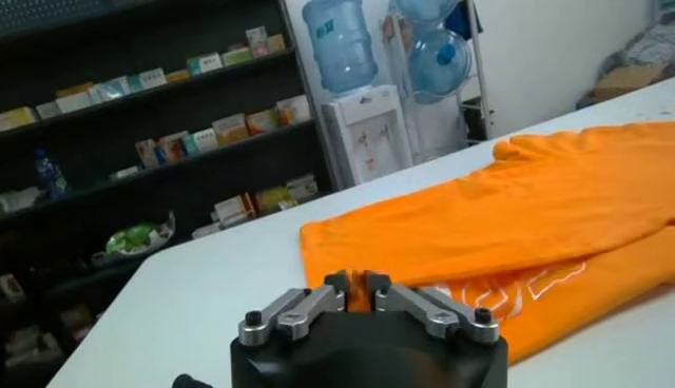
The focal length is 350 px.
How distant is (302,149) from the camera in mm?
1824

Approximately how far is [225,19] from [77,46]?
655 mm

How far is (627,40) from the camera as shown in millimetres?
2106

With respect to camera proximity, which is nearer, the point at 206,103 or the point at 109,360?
the point at 109,360

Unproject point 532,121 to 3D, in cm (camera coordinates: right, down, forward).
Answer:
(118.1, -46.5, 212.3)

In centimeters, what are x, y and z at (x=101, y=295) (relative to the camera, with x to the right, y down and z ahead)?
(-128.0, 52.7, 183.7)

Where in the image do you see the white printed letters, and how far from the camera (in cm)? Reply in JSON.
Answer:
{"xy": [526, 285], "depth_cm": 27.3}

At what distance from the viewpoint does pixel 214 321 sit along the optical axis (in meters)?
0.356

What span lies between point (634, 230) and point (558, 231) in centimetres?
5.5

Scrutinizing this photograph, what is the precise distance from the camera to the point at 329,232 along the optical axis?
46.5 cm

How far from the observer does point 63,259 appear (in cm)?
165.2

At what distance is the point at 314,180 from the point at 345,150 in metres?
0.330

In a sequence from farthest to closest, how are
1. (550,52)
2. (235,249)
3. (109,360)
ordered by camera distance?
(550,52)
(235,249)
(109,360)

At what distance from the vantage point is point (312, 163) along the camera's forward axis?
185.7cm

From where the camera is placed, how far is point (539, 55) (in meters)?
2.010

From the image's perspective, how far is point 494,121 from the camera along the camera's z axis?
2.068 metres

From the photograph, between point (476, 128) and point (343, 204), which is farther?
point (476, 128)

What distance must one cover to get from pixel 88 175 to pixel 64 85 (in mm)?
417
